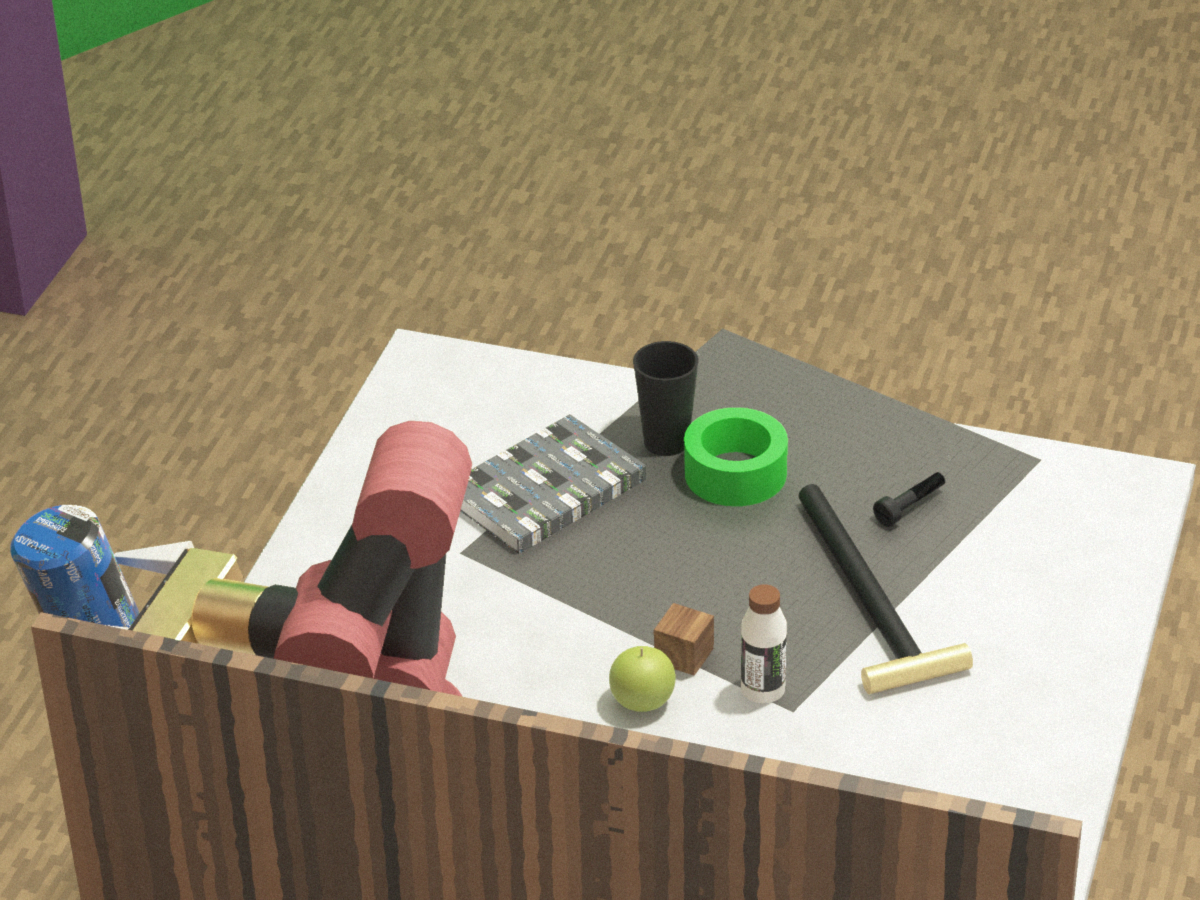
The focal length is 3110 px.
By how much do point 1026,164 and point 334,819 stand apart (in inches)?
112.23

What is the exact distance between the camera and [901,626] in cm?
313.4

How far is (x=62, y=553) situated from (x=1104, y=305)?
8.224ft

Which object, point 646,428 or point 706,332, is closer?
point 646,428

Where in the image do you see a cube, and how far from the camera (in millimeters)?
[685, 637], 3097 millimeters

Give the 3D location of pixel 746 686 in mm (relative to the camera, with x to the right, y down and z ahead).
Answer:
(145, 235, 3083)

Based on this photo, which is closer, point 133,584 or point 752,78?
point 133,584

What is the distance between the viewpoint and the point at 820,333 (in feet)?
16.37

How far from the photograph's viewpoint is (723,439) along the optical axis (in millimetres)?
3385

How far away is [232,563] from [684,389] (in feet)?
1.98

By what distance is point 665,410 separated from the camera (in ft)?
10.99

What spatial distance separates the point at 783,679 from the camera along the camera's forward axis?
3.08 meters

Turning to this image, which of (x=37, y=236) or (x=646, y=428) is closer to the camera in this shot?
(x=646, y=428)

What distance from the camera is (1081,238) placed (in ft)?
17.00

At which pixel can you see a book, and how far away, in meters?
(548,483), 3.331 meters

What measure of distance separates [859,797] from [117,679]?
0.68 m

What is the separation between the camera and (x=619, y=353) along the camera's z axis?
4.96m

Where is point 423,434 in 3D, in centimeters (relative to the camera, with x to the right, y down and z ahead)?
(-16.3, -1.4, 286.1)

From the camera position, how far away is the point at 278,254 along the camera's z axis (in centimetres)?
519.5
